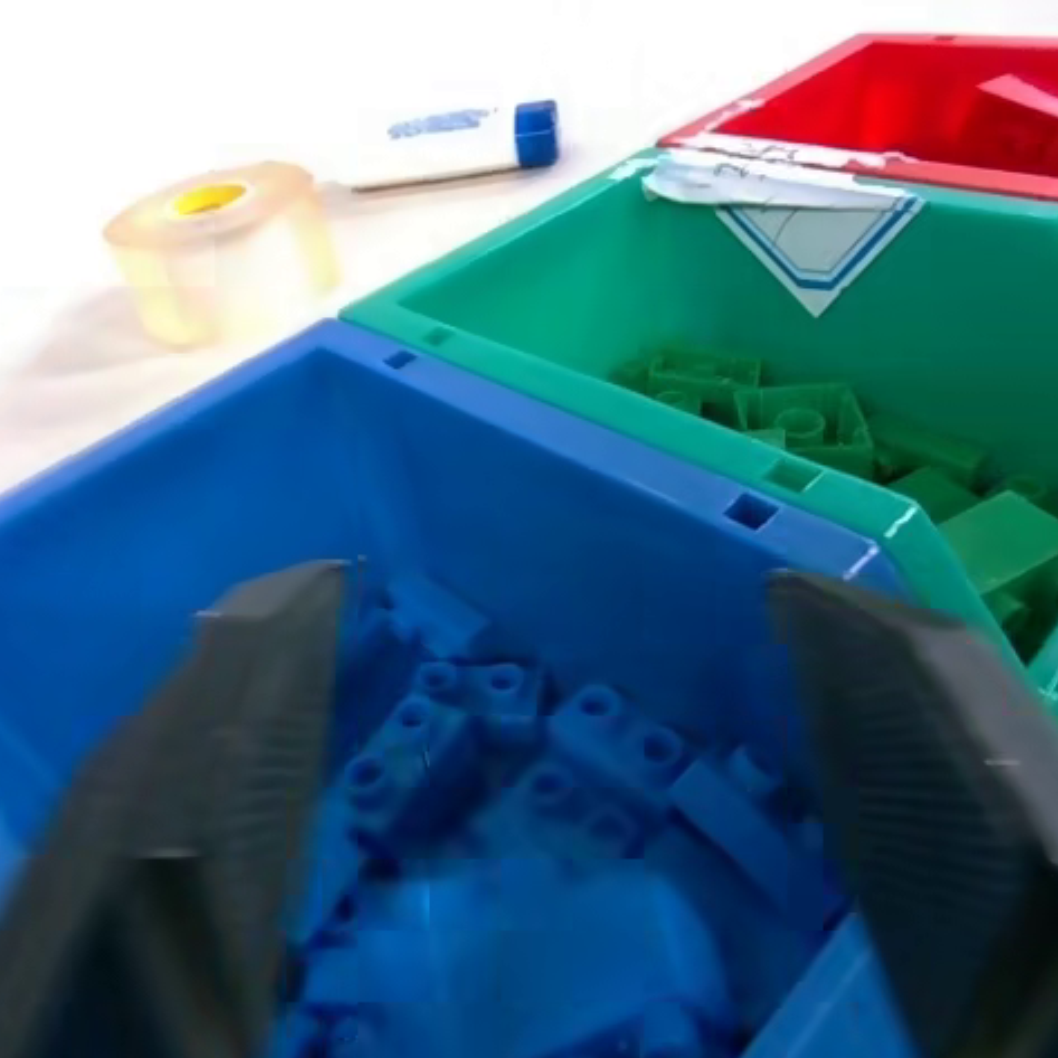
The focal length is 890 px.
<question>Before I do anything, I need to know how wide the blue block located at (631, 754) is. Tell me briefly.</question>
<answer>Looks like 1.7 cm.</answer>
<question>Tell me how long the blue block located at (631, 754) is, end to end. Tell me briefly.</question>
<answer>Approximately 3.0 cm.</answer>
